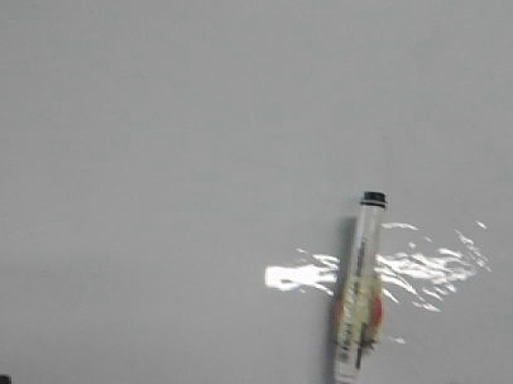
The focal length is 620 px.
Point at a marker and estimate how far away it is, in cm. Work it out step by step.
Pixel: (359, 305)
Endpoints: (356, 376), (364, 193)
Apparent size = sqrt((364 - 356)**2 + (376 - 193)**2) = 183 px
True size ~ 10.9 cm
Distance = focal length * true size / apparent size = 620 * 10.9 / 183 = 36.9 cm
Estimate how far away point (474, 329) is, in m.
0.394
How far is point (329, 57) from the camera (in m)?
0.407
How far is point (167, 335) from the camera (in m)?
0.389
